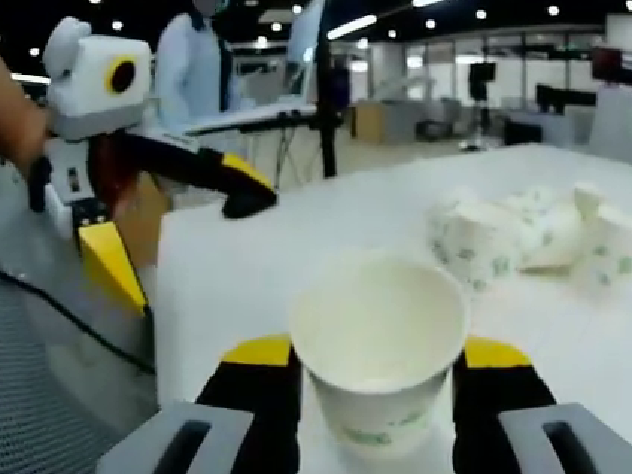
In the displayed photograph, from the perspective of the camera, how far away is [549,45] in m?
3.310

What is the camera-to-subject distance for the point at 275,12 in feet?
14.452

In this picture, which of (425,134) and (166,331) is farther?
(425,134)

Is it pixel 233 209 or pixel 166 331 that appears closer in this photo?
pixel 166 331

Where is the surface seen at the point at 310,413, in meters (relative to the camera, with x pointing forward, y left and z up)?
(0.173, 0.008, -0.109)

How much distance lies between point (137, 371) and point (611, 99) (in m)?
1.331

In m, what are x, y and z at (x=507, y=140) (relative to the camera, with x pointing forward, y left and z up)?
(3.656, -2.643, 1.308)

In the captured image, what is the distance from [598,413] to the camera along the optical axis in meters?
0.112

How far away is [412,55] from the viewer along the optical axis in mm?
4568

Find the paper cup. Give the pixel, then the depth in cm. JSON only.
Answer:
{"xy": [377, 351], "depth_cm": 9.0}

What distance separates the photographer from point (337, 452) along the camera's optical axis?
5.74 inches

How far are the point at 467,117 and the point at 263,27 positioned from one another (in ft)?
13.211

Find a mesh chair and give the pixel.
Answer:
(15, 358)

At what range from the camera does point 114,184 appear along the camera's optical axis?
211 mm

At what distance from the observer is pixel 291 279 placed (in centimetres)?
31.8

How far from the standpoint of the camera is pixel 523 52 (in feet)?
11.632

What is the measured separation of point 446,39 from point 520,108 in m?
1.755

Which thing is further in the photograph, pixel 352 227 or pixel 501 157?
pixel 501 157

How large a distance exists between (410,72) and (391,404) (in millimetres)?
5605
